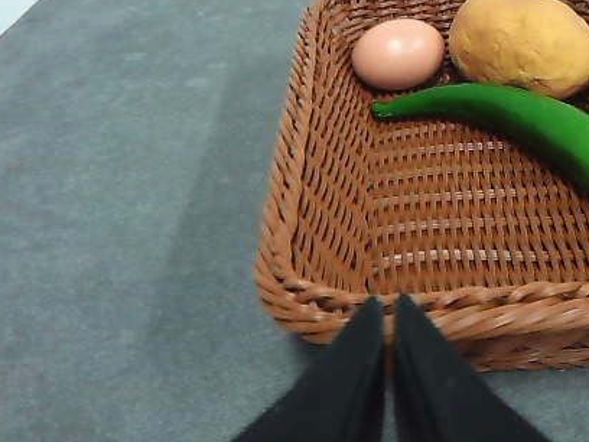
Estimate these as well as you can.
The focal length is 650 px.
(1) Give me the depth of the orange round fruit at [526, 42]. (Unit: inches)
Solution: 14.2 in
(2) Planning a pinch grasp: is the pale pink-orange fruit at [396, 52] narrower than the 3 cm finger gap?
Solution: Nope
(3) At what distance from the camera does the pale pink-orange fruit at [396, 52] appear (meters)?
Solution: 0.395 m
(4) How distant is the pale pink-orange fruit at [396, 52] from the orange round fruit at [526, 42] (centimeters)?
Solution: 7.9 cm
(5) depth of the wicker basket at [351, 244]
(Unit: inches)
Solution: 11.3 in
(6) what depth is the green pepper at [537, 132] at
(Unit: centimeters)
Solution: 32.5 cm
